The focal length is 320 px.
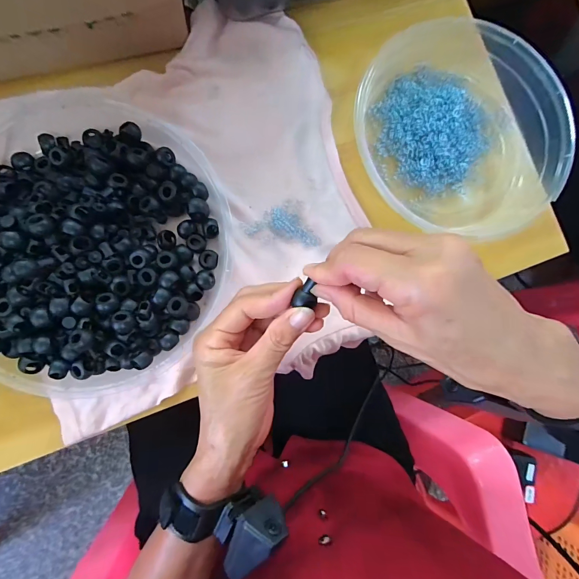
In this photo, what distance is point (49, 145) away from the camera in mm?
261

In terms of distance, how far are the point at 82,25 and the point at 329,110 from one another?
0.220 m

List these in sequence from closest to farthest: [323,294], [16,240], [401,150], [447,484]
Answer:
1. [323,294]
2. [16,240]
3. [401,150]
4. [447,484]

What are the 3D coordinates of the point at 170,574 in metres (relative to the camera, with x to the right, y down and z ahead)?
(-0.091, 0.217, 0.238)

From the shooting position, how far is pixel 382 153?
0.325 meters

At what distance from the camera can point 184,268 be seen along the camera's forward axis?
276 millimetres

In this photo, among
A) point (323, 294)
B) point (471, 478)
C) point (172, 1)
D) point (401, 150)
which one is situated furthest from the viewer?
point (471, 478)

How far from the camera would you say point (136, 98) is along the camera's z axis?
286 mm

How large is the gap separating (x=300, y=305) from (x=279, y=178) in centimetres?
14.9

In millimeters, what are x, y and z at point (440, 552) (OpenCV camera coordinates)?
(104, 183, 232)

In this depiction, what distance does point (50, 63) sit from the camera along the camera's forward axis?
0.897 ft

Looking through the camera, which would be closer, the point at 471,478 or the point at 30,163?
the point at 30,163

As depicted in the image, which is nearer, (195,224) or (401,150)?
(195,224)

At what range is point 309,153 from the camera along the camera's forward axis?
12.38 inches

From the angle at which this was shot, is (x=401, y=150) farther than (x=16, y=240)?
Yes

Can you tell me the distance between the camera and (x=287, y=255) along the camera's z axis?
0.986 ft

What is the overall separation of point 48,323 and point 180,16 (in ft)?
0.925

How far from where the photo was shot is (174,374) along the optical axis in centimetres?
27.4

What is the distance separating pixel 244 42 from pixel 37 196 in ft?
0.775

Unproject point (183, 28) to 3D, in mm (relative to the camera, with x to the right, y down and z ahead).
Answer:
(-98, -238, 290)

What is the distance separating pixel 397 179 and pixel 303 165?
0.094 metres

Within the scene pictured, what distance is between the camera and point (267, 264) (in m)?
0.297

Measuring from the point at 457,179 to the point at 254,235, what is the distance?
0.678ft
